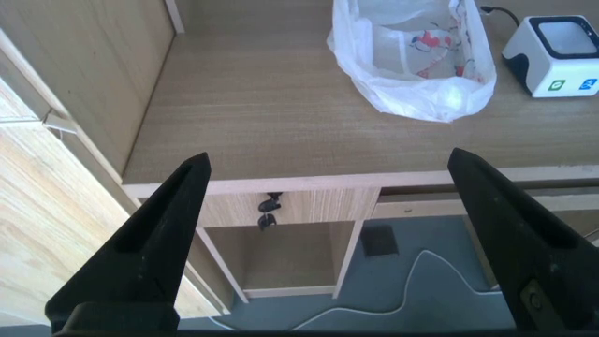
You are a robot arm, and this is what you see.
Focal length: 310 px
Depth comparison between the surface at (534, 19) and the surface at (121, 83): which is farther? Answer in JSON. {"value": "surface at (534, 19)"}
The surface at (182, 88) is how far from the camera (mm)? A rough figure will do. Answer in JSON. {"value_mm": 454}
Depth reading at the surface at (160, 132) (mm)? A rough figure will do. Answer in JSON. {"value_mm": 402}
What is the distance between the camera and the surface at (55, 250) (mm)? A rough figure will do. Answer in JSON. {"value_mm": 471}
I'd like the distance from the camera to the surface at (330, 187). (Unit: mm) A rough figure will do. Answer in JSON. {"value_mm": 379}
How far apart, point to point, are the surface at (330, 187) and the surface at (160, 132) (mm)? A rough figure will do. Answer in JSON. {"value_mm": 235}
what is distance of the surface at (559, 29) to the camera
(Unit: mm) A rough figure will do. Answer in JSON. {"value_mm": 440}
